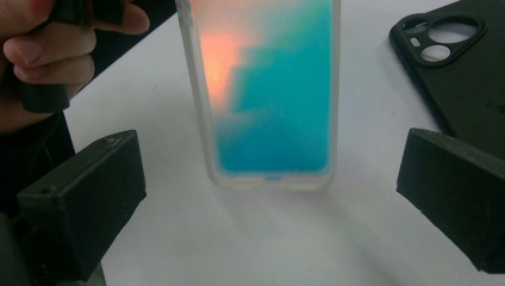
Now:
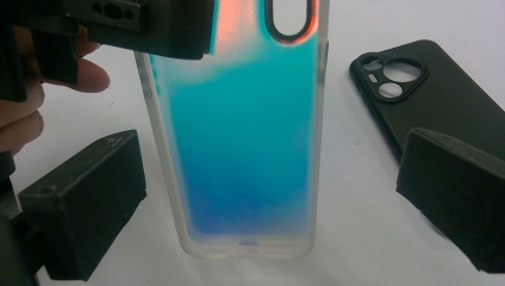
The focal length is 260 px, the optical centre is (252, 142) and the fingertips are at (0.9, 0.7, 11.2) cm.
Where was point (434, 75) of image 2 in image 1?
[492, 32]
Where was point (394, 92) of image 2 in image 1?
[440, 55]
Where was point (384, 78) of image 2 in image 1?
[428, 40]
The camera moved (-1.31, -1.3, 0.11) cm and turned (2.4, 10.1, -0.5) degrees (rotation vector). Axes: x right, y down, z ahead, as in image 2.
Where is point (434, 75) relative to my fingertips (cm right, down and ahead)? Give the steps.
Same point in image 1: (492, 32)
Lens distortion: small
Without the rotation = (492, 32) rotated by (-2.4, -10.1, 0.5) degrees = (416, 59)
Disparity in x = 416 - 434 = -18 px
Pixels from centre = 416 - 252 = 164 px
Depth = (focal length * move right - pixels from centre * move ahead) / disparity = (260 * (-1.31) - 164 * 0.11) / (-18) = (-340.6 - 18.04) / (-18) = -358.64 / (-18) = 19.9 cm
Right of the camera: about 14.1 cm
Down from the camera: about -5.2 cm
From the fingertips = (right, down, depth) - fingertips = (14.1, -5.2, 19.9) - (0.9, 0.7, 11.2) = (13.2, -5.9, 8.7) cm
If I closed now, would that point be between the fingertips? no
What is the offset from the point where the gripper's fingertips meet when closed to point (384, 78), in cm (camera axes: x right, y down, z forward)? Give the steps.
Same point in image 1: (428, 40)
Lens distortion: small
Without the rotation = (428, 40) rotated by (-2.4, -10.1, 0.5) degrees = (367, 62)
Disparity in x = 367 - 384 = -17 px
Pixels from centre = 367 - 252 = 115 px
Depth = (focal length * move right - pixels from centre * move ahead) / disparity = (260 * (-1.31) - 115 * 0.11) / (-17) = (-340.6 - 12.65) / (-17) = -353.25 / (-17) = 20.8 cm
Right of the camera: about 10.7 cm
Down from the camera: about -5.2 cm
From the fingertips = (right, down, depth) - fingertips = (10.7, -5.2, 20.8) - (0.9, 0.7, 11.2) = (9.8, -5.9, 9.6) cm
If I closed now, would that point be between the fingertips? no
